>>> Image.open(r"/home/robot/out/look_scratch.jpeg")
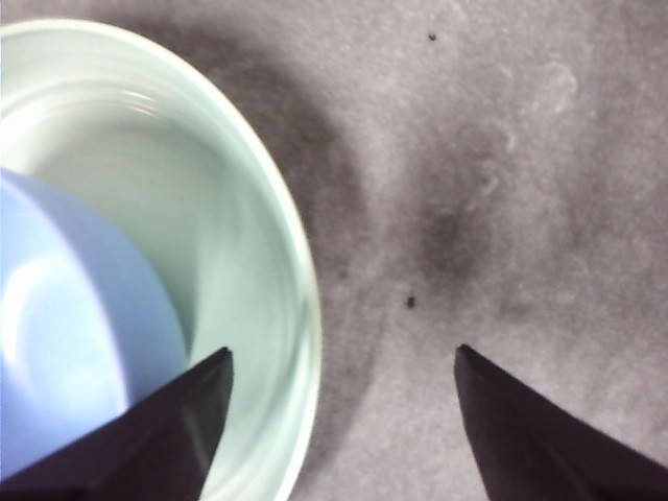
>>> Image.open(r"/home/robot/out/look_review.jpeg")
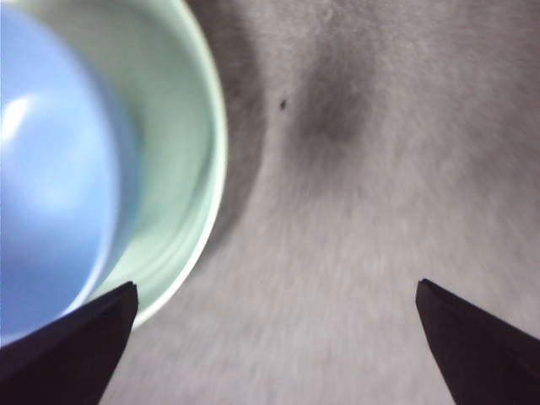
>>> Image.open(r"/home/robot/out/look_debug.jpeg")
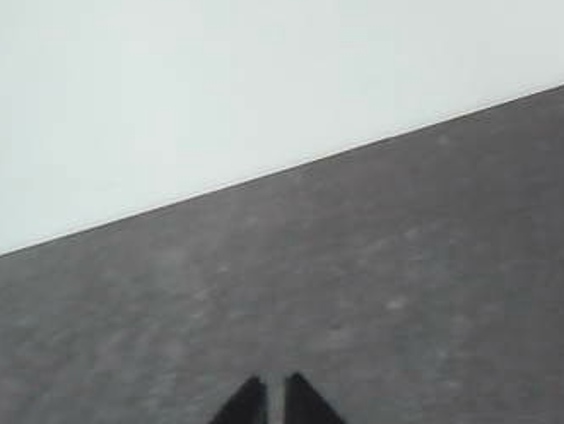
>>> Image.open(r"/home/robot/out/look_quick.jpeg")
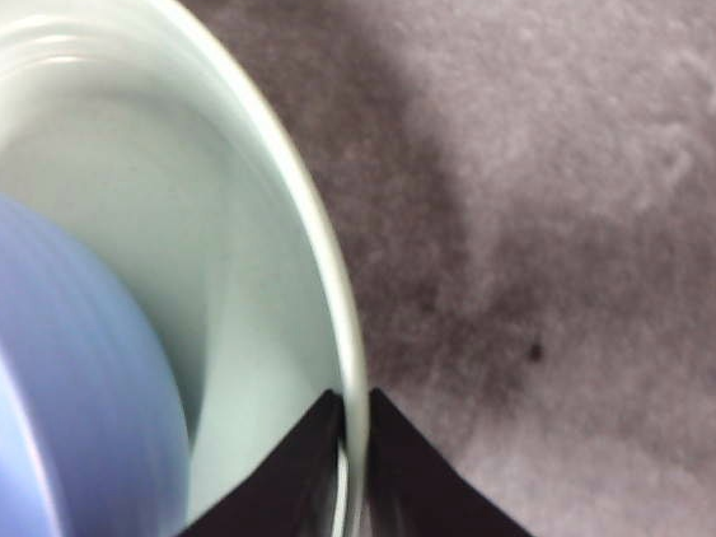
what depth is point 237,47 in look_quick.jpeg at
13.4 cm
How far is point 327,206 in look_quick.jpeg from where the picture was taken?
13.1 cm
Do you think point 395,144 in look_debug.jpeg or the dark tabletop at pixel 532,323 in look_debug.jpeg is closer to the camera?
The dark tabletop at pixel 532,323 in look_debug.jpeg
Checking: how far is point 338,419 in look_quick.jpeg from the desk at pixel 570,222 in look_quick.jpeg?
5.8 cm
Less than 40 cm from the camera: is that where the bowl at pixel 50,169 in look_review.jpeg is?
Yes
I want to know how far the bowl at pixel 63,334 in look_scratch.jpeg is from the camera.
18.0 cm
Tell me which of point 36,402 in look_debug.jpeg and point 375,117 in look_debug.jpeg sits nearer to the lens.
Point 36,402 in look_debug.jpeg
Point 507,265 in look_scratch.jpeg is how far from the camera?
14.1 cm
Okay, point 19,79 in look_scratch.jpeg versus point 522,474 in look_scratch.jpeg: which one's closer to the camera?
Point 522,474 in look_scratch.jpeg
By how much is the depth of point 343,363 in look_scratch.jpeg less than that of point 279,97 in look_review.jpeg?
2.7 cm
